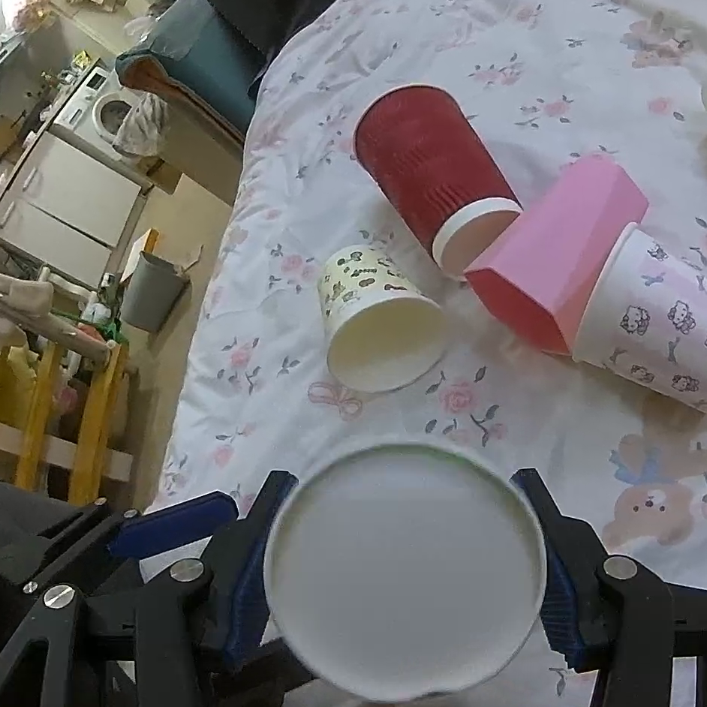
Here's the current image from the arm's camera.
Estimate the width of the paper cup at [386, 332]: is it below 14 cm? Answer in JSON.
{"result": true}
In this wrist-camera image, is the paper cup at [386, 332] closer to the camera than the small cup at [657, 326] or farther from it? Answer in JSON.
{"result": "farther"}
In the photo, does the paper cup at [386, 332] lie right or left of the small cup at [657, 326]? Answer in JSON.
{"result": "left"}
